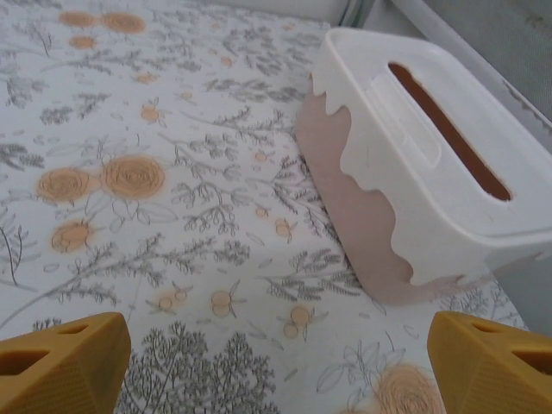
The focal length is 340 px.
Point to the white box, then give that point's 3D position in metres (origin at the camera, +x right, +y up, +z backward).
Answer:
[431,165], at (0.085, 0.023, -0.187)

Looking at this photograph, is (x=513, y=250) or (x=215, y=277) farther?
(x=215, y=277)

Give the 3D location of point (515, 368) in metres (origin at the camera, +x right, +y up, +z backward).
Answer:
(0.045, -0.031, -0.063)

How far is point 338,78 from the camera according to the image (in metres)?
0.227

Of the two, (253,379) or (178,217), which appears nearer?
(253,379)

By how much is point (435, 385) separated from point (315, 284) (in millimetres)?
91

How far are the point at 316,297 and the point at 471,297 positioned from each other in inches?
4.86

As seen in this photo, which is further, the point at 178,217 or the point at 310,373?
the point at 178,217

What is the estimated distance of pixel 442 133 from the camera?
0.217 meters

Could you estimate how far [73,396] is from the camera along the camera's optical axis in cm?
7.1

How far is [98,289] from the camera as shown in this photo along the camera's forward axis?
7.10 inches

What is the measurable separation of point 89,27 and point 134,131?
147 millimetres

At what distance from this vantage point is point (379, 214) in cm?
19.8

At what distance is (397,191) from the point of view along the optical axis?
0.605ft

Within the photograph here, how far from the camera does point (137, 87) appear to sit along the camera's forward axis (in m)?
0.285

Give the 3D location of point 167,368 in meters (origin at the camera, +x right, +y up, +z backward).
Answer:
(-0.054, -0.080, -0.167)

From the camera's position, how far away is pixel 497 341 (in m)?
0.073

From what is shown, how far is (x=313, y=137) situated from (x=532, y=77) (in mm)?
211
